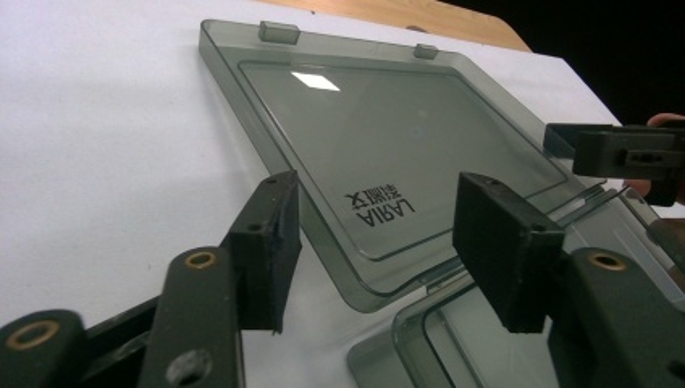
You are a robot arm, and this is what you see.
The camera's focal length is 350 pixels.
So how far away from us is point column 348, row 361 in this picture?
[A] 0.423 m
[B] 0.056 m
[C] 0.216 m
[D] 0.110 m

D

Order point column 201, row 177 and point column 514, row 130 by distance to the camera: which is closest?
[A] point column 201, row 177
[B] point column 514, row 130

A

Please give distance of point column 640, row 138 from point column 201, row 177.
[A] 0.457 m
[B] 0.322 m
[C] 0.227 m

C

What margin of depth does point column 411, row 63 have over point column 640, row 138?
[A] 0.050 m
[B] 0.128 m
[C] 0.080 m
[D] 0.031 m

A

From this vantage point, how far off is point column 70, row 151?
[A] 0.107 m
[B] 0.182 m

A

